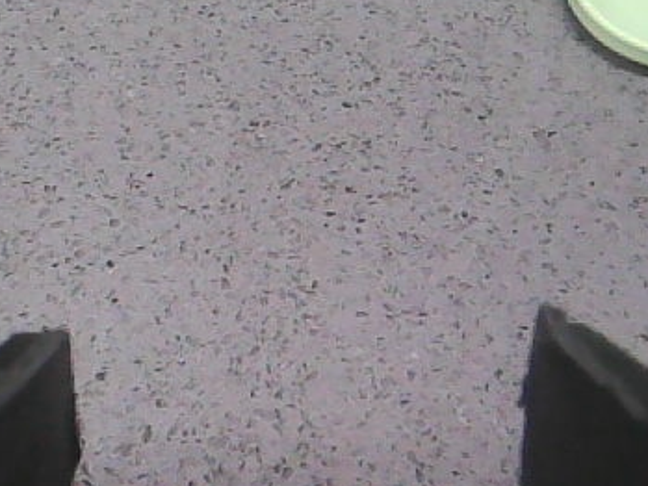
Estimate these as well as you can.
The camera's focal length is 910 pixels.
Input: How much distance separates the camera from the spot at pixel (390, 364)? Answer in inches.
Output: 9.6
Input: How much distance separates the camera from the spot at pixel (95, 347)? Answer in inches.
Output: 9.4
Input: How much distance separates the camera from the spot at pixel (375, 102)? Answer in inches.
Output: 11.5
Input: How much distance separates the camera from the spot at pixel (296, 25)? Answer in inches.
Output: 12.1
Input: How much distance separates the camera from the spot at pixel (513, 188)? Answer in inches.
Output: 11.1
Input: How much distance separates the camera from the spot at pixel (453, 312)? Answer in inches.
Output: 10.1
